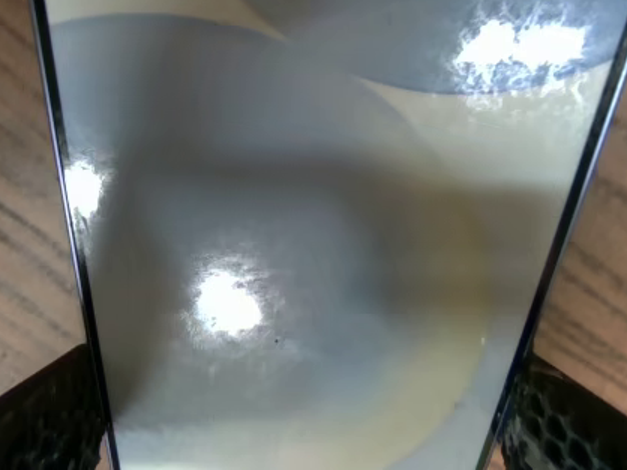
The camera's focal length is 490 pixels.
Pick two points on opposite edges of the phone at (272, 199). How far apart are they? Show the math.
Physical span ≈ 8.0 cm
Opposite edges: (65, 199), (579, 199)
Span in the image = 579 - 65 = 514 px
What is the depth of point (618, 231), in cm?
8.3
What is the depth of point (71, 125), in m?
0.070
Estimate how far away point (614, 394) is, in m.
0.099
